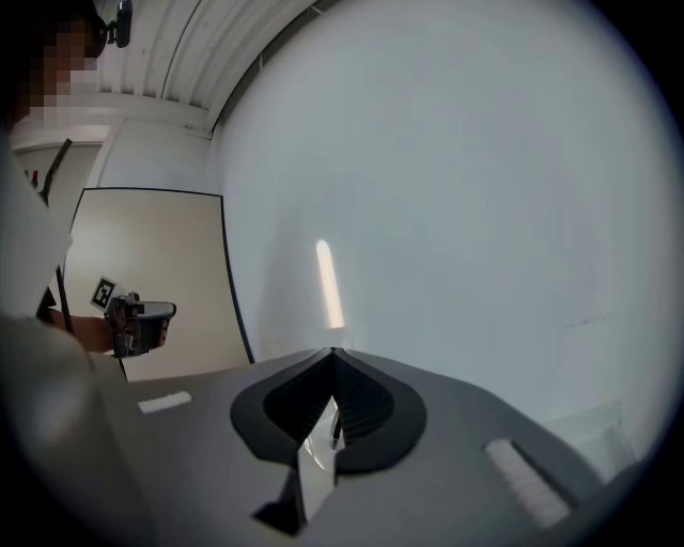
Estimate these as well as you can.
Q: Which sits further from the lens, the point at (340, 194) or the point at (478, 265)?
A: The point at (340, 194)
Q: What's the range from the camera to the point at (233, 186)?
A: 77.2 cm
Q: camera to the point at (376, 282) distance pls
A: 31.5 cm
Q: In this picture, how far from the camera is the point at (475, 291)?
A: 20.9 cm
Q: What distance separates the point at (346, 129) from the camera?
A: 32.0 cm
Q: The point at (346, 129) is how far from the point at (478, 265)?
A: 40.4 cm
Q: please estimate depth for the point at (242, 282)
A: 73.9 cm
